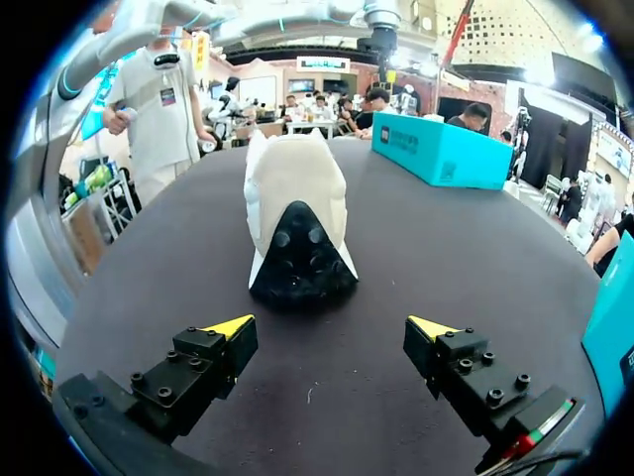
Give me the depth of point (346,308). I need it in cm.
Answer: Roughly 16.2 cm
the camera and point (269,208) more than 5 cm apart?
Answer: Yes
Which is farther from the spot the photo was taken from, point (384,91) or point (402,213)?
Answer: Point (384,91)
